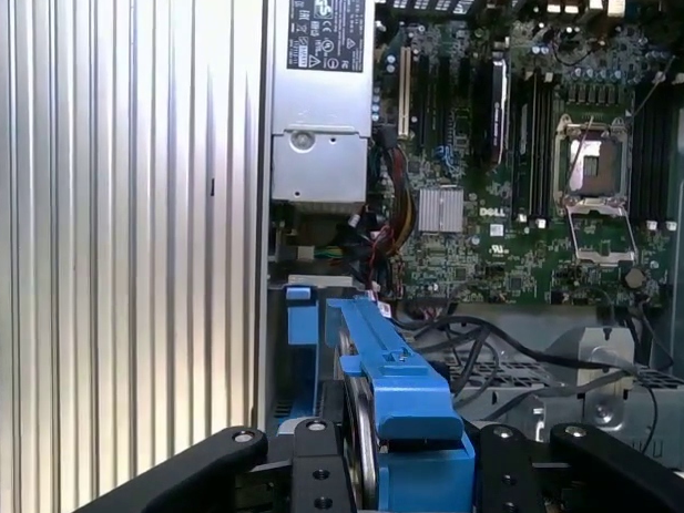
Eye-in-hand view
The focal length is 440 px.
Does the bracket at (401, 403) lie beyond 20 cm of the camera?
A) No
B) Yes
Answer: A
camera to the surface at (125, 378) distance pls
A) 24.0 cm
B) 92.2 cm
C) 47.0 cm
D) 12.2 cm
Answer: C
Estimate depth: the surface at (531, 175).
A) 23.1 cm
B) 63.6 cm
C) 32.3 cm
D) 45.3 cm
Answer: D
Does the surface at (621, 355) or the surface at (426, 253) sit farther from the camera?
A) the surface at (426, 253)
B) the surface at (621, 355)
Answer: A
